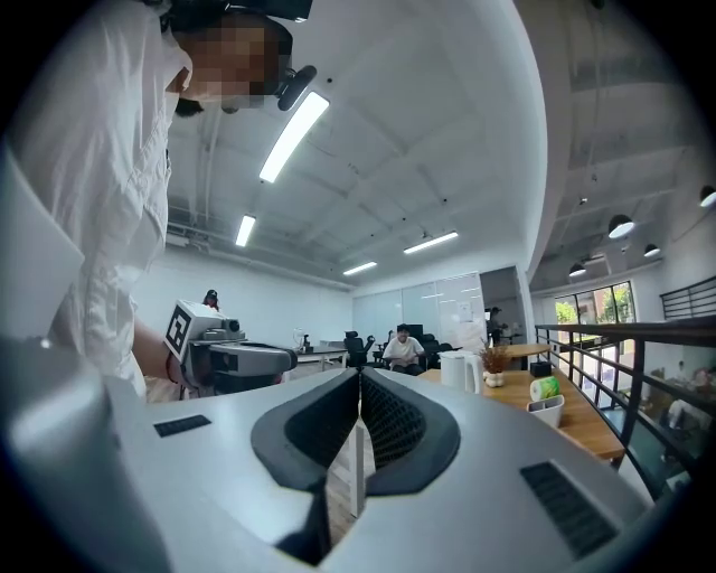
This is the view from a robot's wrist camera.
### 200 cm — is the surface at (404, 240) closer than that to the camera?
no

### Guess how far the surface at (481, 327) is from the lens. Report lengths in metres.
Maybe 3.296 m.

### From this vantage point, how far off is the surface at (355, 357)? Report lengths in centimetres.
Its depth is about 325.3 cm.

